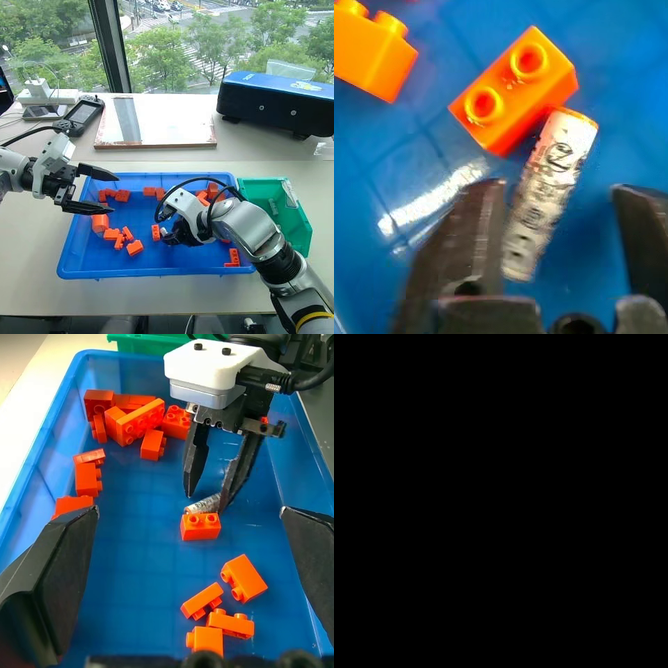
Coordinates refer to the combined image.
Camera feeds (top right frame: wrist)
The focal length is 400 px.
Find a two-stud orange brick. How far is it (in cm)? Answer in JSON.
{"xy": [511, 88], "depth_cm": 10.2}
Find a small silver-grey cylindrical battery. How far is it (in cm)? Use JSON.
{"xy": [545, 194], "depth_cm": 10.6}
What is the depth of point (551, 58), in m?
0.100
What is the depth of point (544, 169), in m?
0.106
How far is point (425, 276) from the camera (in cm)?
7.1
